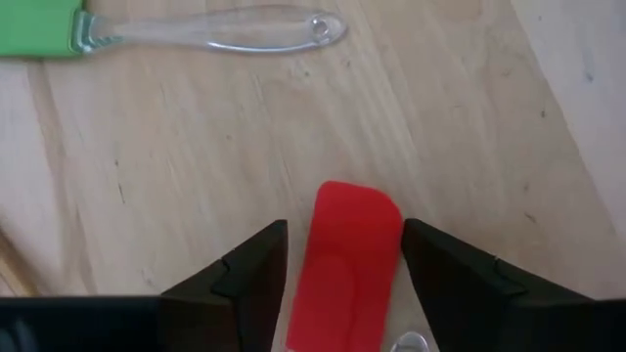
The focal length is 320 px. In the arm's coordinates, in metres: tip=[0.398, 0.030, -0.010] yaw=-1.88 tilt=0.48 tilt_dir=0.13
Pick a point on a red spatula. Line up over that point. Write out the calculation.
Red spatula: at (344, 266)
Going straight down, the gripper lands at: (345, 230)
Error right in the image ≈ 0.001 m
Error up in the image ≈ -0.011 m
Image right, in the arm's axes = (cos(yaw), sin(yaw)) = (cos(-1.88), sin(-1.88)) = (-0.304, -0.953)
Image up, in the arm's axes = (-sin(yaw), cos(yaw)) = (0.953, -0.304)
Move = error right × image right + error up × image up = 0.001 × (-0.304, -0.953) + (-0.011) × (0.953, -0.304) = (-0.011, 0.002) m
New position = tip + move = (0.398, 0.030) + (-0.011, 0.002) = (0.387, 0.032) m
Length of the move = √((-0.011)² + 0.002²) = 0.011 m
Lined up already (within 0.02 m)? 0.011 < 0.02, so yes
